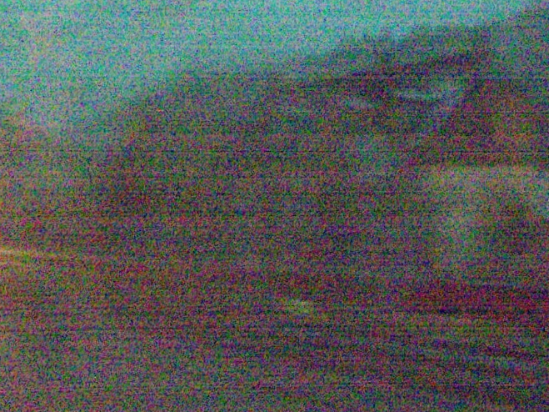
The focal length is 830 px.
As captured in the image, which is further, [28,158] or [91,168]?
[28,158]

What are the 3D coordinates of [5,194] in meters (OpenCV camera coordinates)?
(-14.90, -0.67, 51.27)

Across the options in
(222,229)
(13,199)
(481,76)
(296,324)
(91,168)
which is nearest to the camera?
(296,324)

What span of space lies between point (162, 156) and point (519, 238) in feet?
62.4

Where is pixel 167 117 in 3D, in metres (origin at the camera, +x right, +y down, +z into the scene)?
(-4.14, -3.47, 34.85)

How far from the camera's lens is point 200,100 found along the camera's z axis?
36330 millimetres

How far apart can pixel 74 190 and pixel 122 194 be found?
4192mm

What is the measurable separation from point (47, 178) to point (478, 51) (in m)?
22.1

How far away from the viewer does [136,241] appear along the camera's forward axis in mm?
35694

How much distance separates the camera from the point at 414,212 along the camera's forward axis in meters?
27.0

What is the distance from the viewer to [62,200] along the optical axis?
41.1m

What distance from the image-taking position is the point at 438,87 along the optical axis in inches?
1376

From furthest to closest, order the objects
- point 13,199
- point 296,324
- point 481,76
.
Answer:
1. point 13,199
2. point 481,76
3. point 296,324

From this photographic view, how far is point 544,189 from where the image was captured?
777 inches

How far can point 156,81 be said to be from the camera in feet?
113

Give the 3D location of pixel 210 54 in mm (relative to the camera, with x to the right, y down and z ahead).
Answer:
(-2568, -6235, 36288)

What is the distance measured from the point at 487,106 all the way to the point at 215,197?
482 inches

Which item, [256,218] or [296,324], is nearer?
[296,324]

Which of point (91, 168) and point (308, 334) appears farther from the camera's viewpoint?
point (91, 168)

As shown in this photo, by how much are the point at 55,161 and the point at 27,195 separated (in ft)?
7.32

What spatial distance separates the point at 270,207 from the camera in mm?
35666

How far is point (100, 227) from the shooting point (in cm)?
3725

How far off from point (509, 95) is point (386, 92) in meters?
5.87
